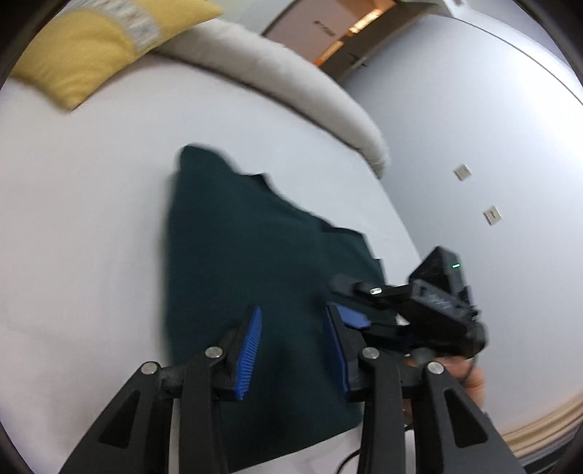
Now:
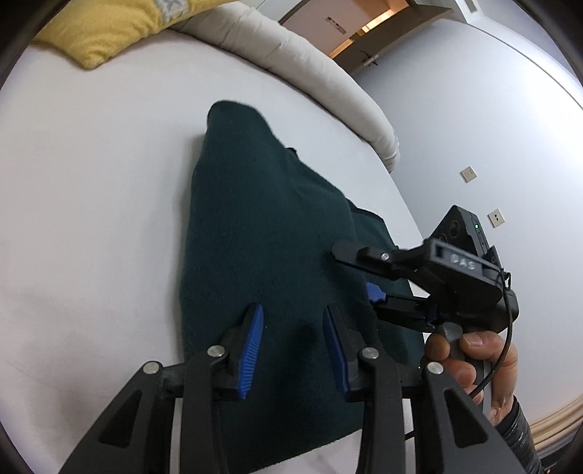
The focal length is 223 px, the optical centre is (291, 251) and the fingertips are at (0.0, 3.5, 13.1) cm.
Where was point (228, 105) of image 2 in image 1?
[194, 151]
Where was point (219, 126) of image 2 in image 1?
[187, 172]
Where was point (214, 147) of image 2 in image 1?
[185, 191]
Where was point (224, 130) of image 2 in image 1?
[192, 176]
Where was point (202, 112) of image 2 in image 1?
[172, 156]
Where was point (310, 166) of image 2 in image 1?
[282, 192]
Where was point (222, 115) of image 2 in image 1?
[189, 161]
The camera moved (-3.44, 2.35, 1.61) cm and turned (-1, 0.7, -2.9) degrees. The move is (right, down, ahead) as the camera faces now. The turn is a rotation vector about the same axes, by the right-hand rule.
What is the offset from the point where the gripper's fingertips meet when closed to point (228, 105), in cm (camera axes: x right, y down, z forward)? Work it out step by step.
In image 1: (194, 151)
Lens distortion: too large to triangulate
Depth by eye ≈ 17.4 cm
Right of the camera ≈ -6.0 cm
Down from the camera ≈ -13.9 cm
From the fingertips = (right, down, depth) − fingertips = (-6.0, -13.9, 17.4) − (0.0, 3.5, 13.1) = (-6.0, -17.4, 4.3) cm
Between the fingers? no
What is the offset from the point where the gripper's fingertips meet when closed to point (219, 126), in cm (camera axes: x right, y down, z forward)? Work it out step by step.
In image 1: (187, 172)
Lens distortion: too large to triangulate
Depth by eye ≈ 16.4 cm
Right of the camera ≈ -6.2 cm
Down from the camera ≈ -10.8 cm
From the fingertips = (right, down, depth) − fingertips = (-6.2, -10.8, 16.4) − (0.0, 3.5, 13.1) = (-6.2, -14.3, 3.3) cm
Between the fingers? no
